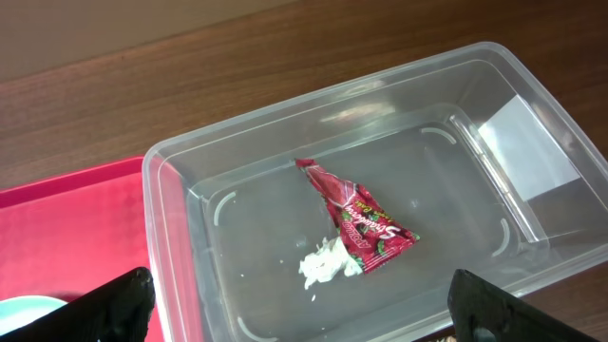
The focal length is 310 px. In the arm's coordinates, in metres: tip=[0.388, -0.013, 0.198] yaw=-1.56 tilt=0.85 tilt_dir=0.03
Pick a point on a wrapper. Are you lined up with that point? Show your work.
Wrapper: pixel (361, 223)
Going straight down, the gripper lands at: (306, 300)
Offset right in the image ~ 0.048 m
Offset up in the image ~ 0.060 m
Image right, in the arm's axes = (cos(yaw), sin(yaw)) = (cos(-1.56), sin(-1.56)) = (0.011, -1.000)
Image up, in the arm's axes = (-sin(yaw), cos(yaw)) = (1.000, 0.011)
Move = offset right * image right + offset up * image up = 0.048 * (0.011, -1.000) + 0.060 * (1.000, 0.011) = (0.061, -0.047) m
New position = tip + move = (0.388, -0.013) + (0.061, -0.047) = (0.449, -0.060) m
Length of the move = sqrt(0.061**2 + (-0.047)**2) = 0.077 m
Lined up (within 0.02 m)? 0.077 >= 0.02, so no
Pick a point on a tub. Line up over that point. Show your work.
Tub: pixel (169, 223)
Going straight down, the gripper lands at: (306, 300)
Offset right in the image ~ -0.101 m
Offset up in the image ~ 0.050 m
Image right, in the arm's axes = (cos(yaw), sin(yaw)) = (cos(-1.56), sin(-1.56)) = (0.011, -1.000)
Image up, in the arm's axes = (-sin(yaw), cos(yaw)) = (1.000, 0.011)
Move = offset right * image right + offset up * image up = -0.101 * (0.011, -1.000) + 0.050 * (1.000, 0.011) = (0.049, 0.102) m
New position = tip + move = (0.388, -0.013) + (0.049, 0.102) = (0.437, 0.089) m
Length of the move = sqrt(0.049**2 + 0.102**2) = 0.113 m
Lined up to begin with (within 0.02 m)? 0.113 >= 0.02, so no
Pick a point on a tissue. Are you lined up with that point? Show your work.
Tissue: pixel (323, 266)
Going straight down, the gripper lands at: (306, 300)
Offset right in the image ~ 0.015 m
Offset up in the image ~ 0.027 m
Image right, in the arm's axes = (cos(yaw), sin(yaw)) = (cos(-1.56), sin(-1.56)) = (0.011, -1.000)
Image up, in the arm's axes = (-sin(yaw), cos(yaw)) = (1.000, 0.011)
Move = offset right * image right + offset up * image up = 0.015 * (0.011, -1.000) + 0.027 * (1.000, 0.011) = (0.027, -0.015) m
New position = tip + move = (0.388, -0.013) + (0.027, -0.015) = (0.415, -0.028) m
Length of the move = sqrt(0.027**2 + (-0.015)**2) = 0.031 m
Lined up (within 0.02 m)? 0.031 >= 0.02, so no
